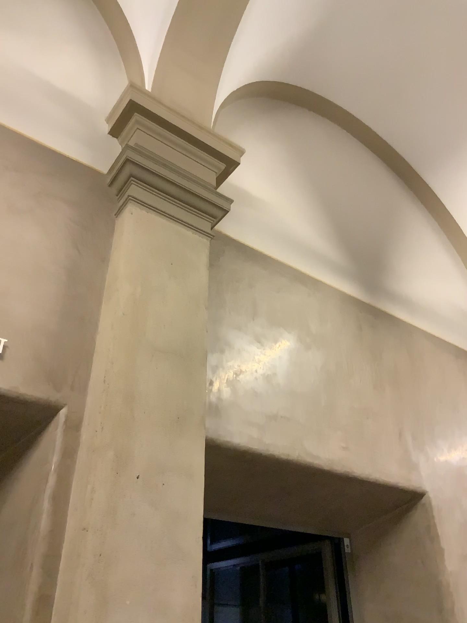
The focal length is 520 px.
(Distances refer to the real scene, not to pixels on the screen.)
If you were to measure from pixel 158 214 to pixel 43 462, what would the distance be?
1.47 meters

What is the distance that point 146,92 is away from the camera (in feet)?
11.2

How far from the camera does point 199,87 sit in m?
3.74

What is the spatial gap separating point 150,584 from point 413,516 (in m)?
2.23

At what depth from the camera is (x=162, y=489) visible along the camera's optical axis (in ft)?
7.17

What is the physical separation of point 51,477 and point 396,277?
3.58 metres

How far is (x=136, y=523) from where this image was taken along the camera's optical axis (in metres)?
2.04

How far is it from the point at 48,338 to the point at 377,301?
2.85 m

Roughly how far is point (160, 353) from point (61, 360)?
46 cm

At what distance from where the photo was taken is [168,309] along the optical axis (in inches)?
106

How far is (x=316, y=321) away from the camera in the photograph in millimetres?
3734

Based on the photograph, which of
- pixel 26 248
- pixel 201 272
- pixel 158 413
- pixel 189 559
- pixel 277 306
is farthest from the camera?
pixel 277 306

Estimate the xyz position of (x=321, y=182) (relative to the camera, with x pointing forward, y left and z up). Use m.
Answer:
(4.80, -0.82, 1.13)

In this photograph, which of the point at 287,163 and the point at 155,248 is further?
the point at 287,163

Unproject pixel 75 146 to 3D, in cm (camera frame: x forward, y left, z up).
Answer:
(309, 93, 95)

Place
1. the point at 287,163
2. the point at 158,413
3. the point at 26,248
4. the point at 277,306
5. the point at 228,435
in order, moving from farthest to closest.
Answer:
the point at 287,163 > the point at 277,306 > the point at 228,435 > the point at 26,248 > the point at 158,413

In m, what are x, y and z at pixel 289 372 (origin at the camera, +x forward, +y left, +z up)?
(3.30, -0.36, -0.43)

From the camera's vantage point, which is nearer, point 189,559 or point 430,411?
point 189,559

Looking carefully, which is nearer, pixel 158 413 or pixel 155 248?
pixel 158 413

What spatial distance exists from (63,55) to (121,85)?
430mm

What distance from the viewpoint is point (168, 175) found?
308cm

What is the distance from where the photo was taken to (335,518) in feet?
11.7

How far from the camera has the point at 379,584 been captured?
11.3ft
